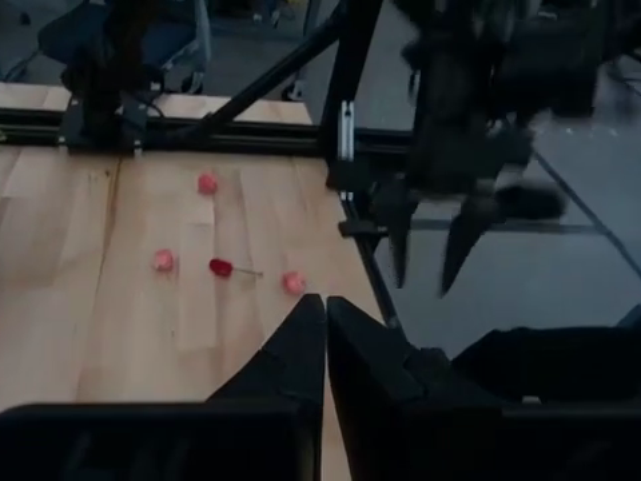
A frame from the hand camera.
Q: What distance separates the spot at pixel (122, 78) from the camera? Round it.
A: 58 cm
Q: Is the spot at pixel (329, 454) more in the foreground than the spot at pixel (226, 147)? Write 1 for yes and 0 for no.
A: 1
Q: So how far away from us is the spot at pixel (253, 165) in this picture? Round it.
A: 72 cm
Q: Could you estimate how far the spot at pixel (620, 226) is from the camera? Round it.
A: 259 cm
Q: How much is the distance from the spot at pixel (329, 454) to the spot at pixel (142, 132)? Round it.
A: 54 cm
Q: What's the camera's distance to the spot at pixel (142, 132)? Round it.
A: 67 cm
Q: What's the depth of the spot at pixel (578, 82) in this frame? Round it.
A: 32 cm
